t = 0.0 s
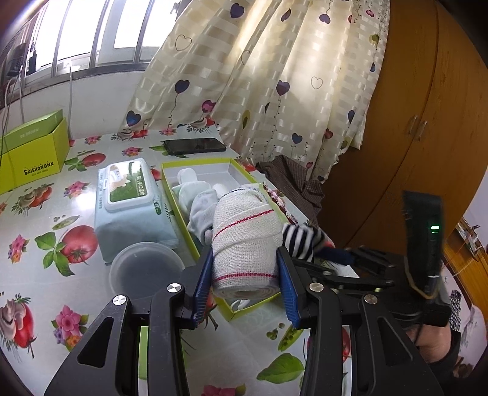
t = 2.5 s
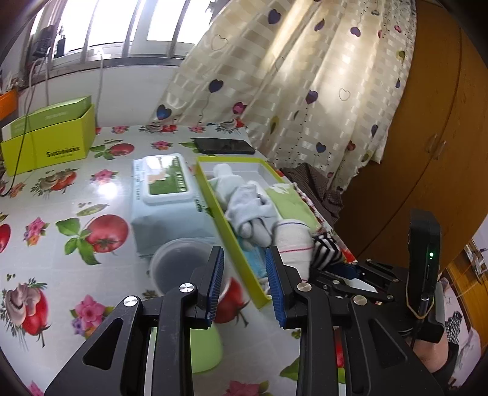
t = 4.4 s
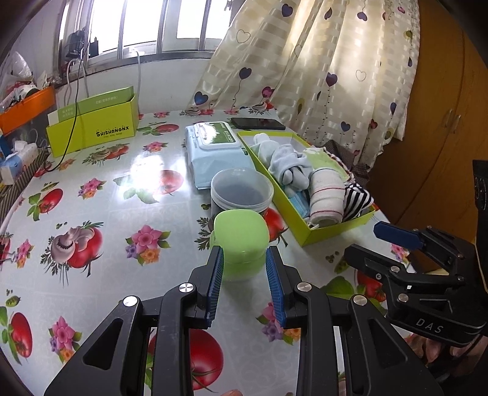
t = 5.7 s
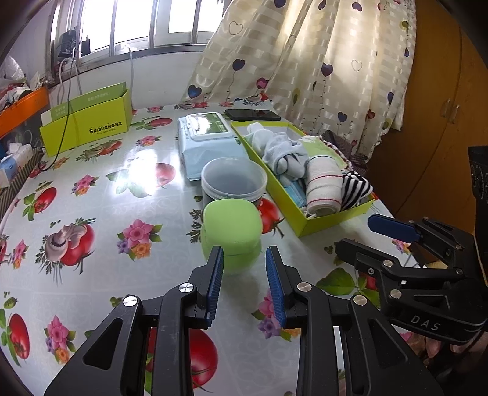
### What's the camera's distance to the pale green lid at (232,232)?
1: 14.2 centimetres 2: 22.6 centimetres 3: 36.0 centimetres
1

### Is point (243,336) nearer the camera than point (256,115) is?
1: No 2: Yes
2

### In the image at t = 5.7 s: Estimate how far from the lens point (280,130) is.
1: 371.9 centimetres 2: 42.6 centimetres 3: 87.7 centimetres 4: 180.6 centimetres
2

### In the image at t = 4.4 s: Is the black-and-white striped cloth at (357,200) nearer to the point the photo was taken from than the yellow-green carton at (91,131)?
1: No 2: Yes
2

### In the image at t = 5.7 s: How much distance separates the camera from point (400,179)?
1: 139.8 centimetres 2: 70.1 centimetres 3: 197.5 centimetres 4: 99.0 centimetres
2

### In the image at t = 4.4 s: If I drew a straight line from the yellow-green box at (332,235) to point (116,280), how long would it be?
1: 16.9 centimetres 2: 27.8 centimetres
2

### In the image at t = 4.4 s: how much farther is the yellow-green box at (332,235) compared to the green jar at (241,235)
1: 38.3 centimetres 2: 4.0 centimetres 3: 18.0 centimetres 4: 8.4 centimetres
4

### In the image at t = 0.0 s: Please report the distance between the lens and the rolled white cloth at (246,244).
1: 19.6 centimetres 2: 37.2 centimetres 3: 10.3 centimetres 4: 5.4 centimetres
3

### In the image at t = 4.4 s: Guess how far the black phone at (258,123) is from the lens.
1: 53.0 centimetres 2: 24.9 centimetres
1

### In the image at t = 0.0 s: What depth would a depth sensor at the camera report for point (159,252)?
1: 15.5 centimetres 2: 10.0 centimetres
1

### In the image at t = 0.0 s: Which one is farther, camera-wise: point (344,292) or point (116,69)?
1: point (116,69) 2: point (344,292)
1

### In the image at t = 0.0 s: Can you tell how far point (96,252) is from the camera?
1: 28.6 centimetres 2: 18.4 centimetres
2

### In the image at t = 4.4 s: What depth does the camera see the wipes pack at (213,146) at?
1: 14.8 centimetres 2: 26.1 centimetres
2

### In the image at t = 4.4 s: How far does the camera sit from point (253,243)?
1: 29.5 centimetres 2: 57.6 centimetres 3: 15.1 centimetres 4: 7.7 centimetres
3

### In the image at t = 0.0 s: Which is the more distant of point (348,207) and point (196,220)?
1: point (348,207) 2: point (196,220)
1

